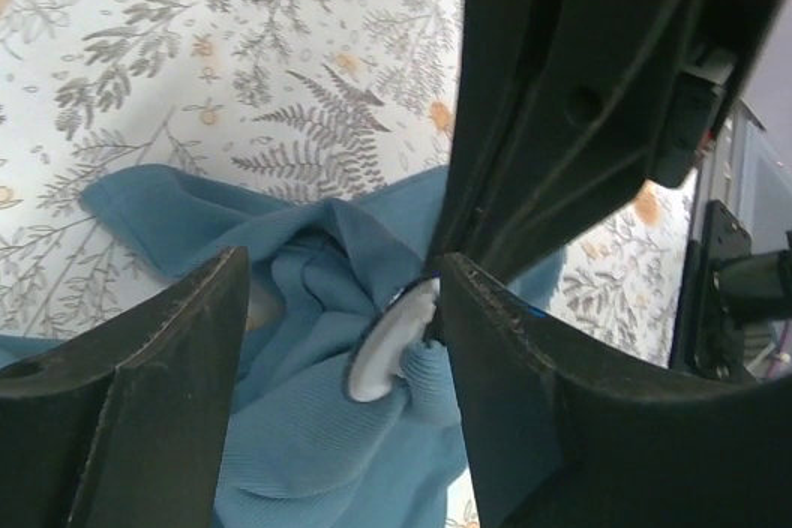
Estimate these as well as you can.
Input: Is the separation between the garment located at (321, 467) and the tool tip below 3 in? (yes/no)
Output: No
